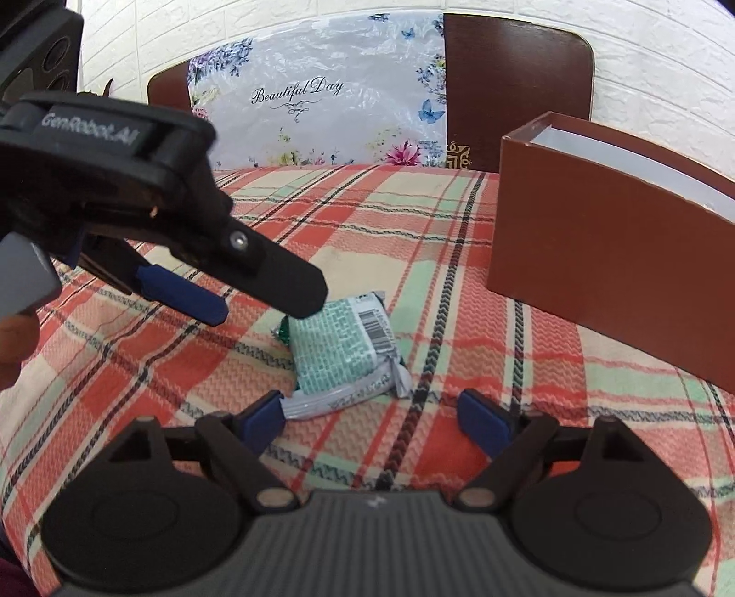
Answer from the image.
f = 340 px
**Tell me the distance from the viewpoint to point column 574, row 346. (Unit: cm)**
It's about 17.5 cm away.

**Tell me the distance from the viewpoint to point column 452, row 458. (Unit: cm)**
It's about 13.0 cm away.

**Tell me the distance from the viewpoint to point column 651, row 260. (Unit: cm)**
It's about 13.4 cm away.

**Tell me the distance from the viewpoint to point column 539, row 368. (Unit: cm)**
It's about 16.6 cm away.

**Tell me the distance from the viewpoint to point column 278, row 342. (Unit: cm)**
It's about 18.8 cm away.

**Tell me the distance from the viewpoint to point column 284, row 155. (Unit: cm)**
It's about 51.4 cm away.

